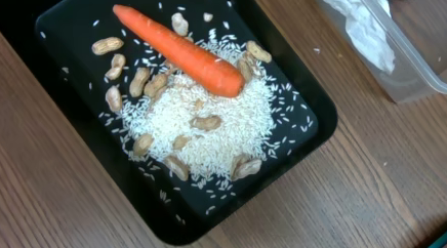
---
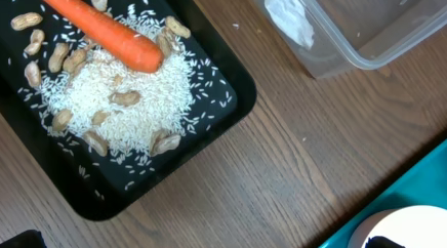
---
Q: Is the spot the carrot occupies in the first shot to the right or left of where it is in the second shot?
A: right
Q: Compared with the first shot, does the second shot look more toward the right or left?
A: right
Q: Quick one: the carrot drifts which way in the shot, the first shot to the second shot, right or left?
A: left
